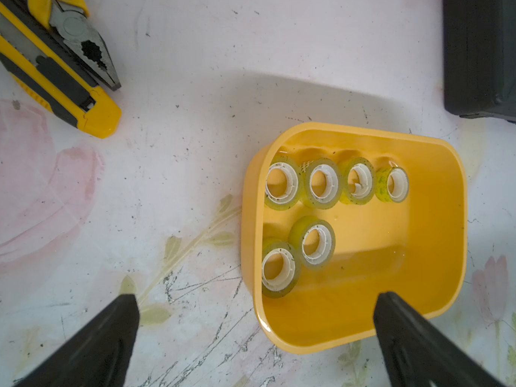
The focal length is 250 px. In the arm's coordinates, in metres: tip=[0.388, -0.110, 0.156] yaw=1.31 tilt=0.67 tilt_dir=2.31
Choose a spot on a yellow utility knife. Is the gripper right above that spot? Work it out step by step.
Yellow utility knife: at (29, 54)
Spot straight below the gripper: (195, 238)
Offset right in the picture ~ -0.114 m
Offset up in the picture ~ 0.124 m
Picture right, in the arm's axes = (cos(yaw), sin(yaw)) = (cos(1.31), sin(1.31)) = (0.258, 0.966)
Picture up, in the arm's axes = (-sin(yaw), cos(yaw)) = (-0.966, 0.258)
Move = offset right * picture right + offset up * picture up = -0.114 * (0.258, 0.966) + 0.124 * (-0.966, 0.258) = (-0.149, -0.078) m
Goal = tip + move = (0.388, -0.110) + (-0.149, -0.078) = (0.239, -0.188) m
Distance to move = sqrt((-0.149)**2 + (-0.078)**2) = 0.168 m
Lined up (within 0.02 m)? 0.168 >= 0.02, so no
